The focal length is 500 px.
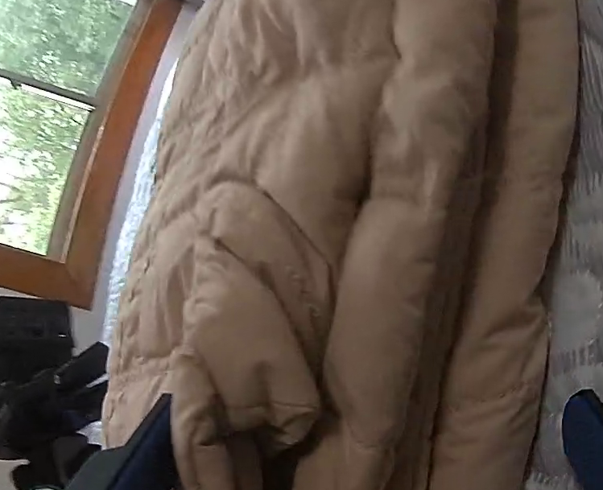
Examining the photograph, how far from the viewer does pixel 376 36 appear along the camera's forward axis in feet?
0.380

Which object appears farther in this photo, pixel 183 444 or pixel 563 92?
pixel 563 92

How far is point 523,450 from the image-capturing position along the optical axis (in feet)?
0.349

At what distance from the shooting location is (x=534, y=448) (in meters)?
0.109

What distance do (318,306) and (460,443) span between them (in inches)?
1.94

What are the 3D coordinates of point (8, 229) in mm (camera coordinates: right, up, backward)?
(-1105, 64, -1617)

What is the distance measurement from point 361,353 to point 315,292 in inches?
0.66

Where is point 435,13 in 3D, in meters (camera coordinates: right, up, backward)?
(0.030, 0.056, -0.106)

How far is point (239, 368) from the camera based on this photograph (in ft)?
0.320

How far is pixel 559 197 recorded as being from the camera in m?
0.115

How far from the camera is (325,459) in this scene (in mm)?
103

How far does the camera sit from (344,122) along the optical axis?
10.9 centimetres

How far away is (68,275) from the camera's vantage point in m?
1.625

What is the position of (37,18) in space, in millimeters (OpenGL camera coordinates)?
(-1229, 1010, -1840)

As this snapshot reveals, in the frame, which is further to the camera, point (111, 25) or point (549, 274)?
point (111, 25)

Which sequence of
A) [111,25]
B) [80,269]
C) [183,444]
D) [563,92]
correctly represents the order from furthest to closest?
[111,25], [80,269], [563,92], [183,444]

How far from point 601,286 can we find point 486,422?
0.144 feet

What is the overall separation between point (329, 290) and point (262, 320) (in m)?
0.016

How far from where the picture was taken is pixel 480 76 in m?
0.104

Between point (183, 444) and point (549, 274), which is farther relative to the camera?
point (549, 274)

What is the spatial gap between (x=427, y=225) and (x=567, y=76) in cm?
6.5

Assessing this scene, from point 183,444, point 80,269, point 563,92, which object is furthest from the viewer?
point 80,269

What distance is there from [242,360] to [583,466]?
77 millimetres
